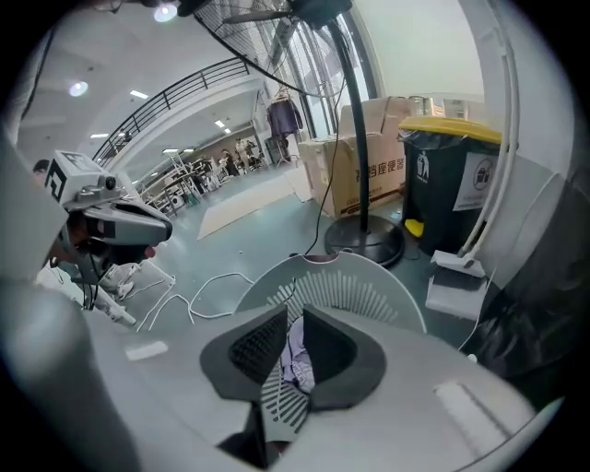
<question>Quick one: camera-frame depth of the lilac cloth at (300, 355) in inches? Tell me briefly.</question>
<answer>About 13 inches from the camera.</answer>
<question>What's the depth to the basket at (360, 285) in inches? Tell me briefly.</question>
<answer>12 inches or so.</answer>
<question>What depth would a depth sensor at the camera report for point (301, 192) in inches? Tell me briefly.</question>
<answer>Maybe 54 inches.</answer>
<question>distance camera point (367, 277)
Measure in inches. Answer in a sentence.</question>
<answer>It's 11 inches away.</answer>
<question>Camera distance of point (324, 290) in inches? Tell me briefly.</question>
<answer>Close to 14 inches.</answer>
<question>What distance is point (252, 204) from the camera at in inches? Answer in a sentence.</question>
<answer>I'd say 60 inches.</answer>
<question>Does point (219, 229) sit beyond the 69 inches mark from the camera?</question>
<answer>No</answer>
